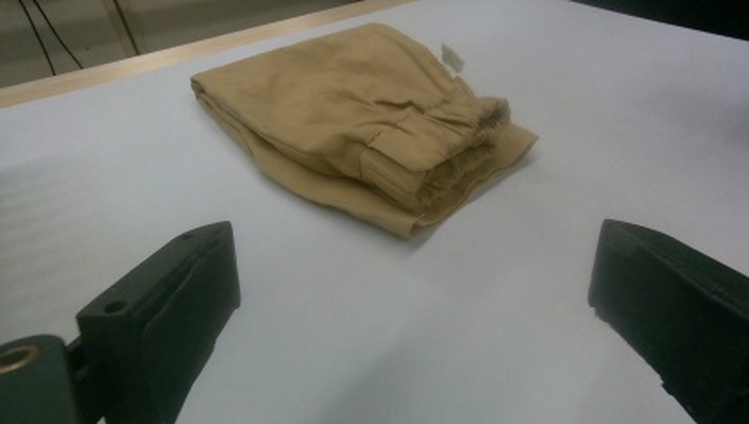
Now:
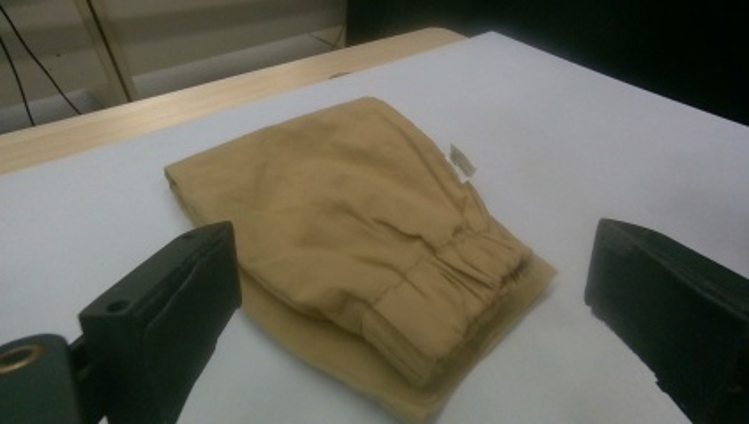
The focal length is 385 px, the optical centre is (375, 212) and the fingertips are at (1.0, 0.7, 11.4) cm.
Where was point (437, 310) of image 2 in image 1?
[422, 142]
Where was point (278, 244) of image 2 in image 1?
[289, 124]
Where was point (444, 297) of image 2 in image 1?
[429, 134]
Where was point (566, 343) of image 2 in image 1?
[545, 192]
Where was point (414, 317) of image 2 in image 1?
[402, 147]
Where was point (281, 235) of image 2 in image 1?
[292, 118]
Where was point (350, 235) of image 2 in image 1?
[352, 114]
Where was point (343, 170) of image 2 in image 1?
[347, 76]
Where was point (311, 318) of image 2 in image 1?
[320, 173]
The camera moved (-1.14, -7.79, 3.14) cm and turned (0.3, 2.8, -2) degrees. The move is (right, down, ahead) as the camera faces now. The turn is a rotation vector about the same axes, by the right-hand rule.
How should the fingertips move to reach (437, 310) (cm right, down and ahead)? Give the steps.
Same point in image 1: (422, 142)
Lens distortion: small
Corrected for the turn = (422, 142) rotated by (-0.3, -2.8, 2) degrees = (405, 146)
Disparity in y = 146 - 310 = -164 px
Pixels from centre = 146 - 212 = -66 px
Depth = (focal length * move down - pixels from centre * move ahead) / disparity = (385 * (-7.79) - (-66) * 3.14) / (-164) = (-2999.15 - (-207.24)) / (-164) = -2791.91 / (-164) = 17.0 cm
Right of the camera = (x - centre x) * depth / focal length = (437 - 375) * 17.0 / 385 = 2.7 cm
Down from the camera = (y - centre y) * depth / focal length = (310 - 212) * 17.0 / 385 = 4.3 cm
From the fingertips = (right, down, depth) - fingertips = (2.7, 4.3, 17.0) - (1.0, 0.7, 11.4) = (1.7, 3.6, 5.6) cm
Between the fingers? no
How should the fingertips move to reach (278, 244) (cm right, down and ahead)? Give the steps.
Same point in image 1: (289, 124)
Lens distortion: small
Corrected for the turn = (289, 124) rotated by (-0.3, -2.8, 2) degrees = (272, 122)
Disparity in y = 122 - 244 = -122 px
Pixels from centre = 122 - 212 = -90 px
Depth = (focal length * move down - pixels from centre * move ahead) / disparity = (385 * (-7.79) - (-90) * 3.14) / (-122) = (-2999.15 - (-282.6)) / (-122) = -2716.55 / (-122) = 22.3 cm
Right of the camera = (x - centre x) * depth / focal length = (278 - 375) * 22.3 / 385 = -5.6 cm
Down from the camera = (y - centre y) * depth / focal length = (244 - 212) * 22.3 / 385 = 1.9 cm
From the fingertips = (right, down, depth) - fingertips = (-5.6, 1.9, 22.3) - (1.0, 0.7, 11.4) = (-6.6, 1.2, 10.9) cm
Between the fingers? no
